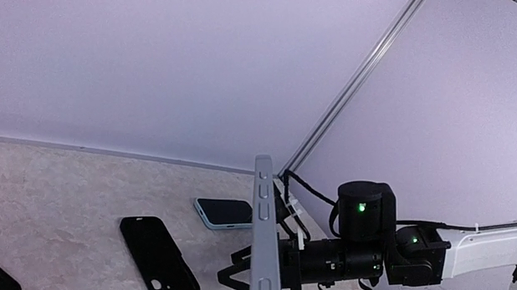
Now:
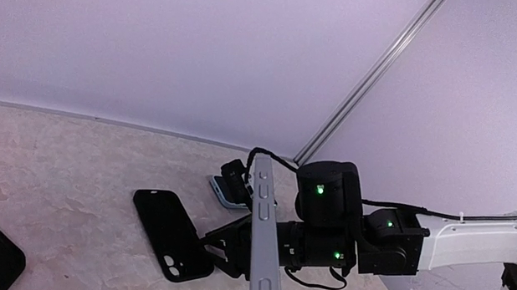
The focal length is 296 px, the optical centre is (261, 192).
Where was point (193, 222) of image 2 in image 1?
[178, 246]
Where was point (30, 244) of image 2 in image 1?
[25, 275]
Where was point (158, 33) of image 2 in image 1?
[136, 63]
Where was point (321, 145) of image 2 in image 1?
[306, 156]
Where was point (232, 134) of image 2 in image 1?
[215, 155]
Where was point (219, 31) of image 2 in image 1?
[195, 57]
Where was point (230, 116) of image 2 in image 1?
[211, 138]
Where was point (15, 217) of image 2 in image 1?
[9, 250]
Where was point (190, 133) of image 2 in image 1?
[173, 156]
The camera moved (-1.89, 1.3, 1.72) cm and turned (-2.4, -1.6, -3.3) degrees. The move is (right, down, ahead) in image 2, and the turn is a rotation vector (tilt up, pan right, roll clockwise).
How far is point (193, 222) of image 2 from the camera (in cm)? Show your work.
In image 1: (178, 246)
Lens distortion: small
Without the rotation = (178, 246) rotated by (2.4, 1.6, 3.3) degrees = (185, 228)
Shift in x = 185 - 193 = -8 px, too small to triangulate
Estimated depth: about 44.8 cm
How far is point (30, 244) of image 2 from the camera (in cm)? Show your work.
In image 1: (25, 275)
Lens distortion: too large to triangulate
Estimated depth: about 25.1 cm
